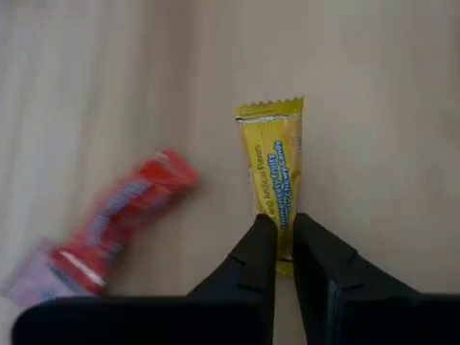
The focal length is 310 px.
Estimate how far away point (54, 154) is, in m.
0.13
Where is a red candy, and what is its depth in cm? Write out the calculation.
Pixel: (104, 235)
Edges: (68, 279), (181, 158)
Apparent span = √((181 - 68)² + (279 - 158)²) = 166 px
True span ≈ 5.8 cm
Distance from the camera = focal length × true span / apparent span = 310 × 5.8 / 166 = 10.8 cm
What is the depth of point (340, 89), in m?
0.12
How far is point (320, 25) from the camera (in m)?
0.13
